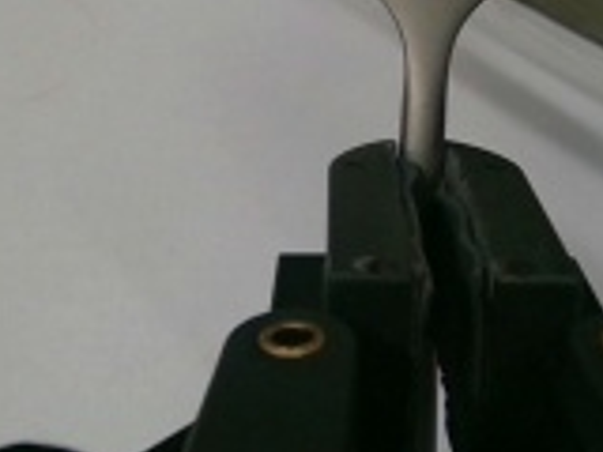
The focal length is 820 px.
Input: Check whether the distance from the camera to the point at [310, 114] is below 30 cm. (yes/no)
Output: yes
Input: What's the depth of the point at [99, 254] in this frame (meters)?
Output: The depth is 0.204 m.
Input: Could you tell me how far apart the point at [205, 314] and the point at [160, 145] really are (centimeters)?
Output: Straight line: 5.0 cm.
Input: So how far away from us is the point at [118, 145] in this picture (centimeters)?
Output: The camera is 21.8 cm from the point at [118, 145].
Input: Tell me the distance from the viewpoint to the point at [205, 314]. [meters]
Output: I'd estimate 0.193 m.
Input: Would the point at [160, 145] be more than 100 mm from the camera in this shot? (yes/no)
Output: yes
